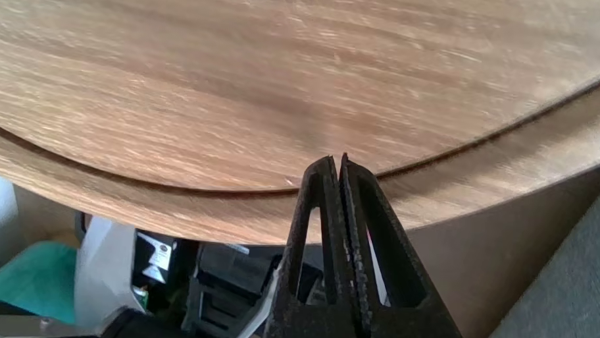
> what depth is point (133,334) at
18.5 inches
> what depth is point (457,47) at
4.4 inches
> what depth is point (322,314) at
3.0 inches
> what depth is point (526,22) at
4.1 inches
> what depth is point (439,273) at
32.2 inches
> what depth is point (366,70) at
4.8 inches
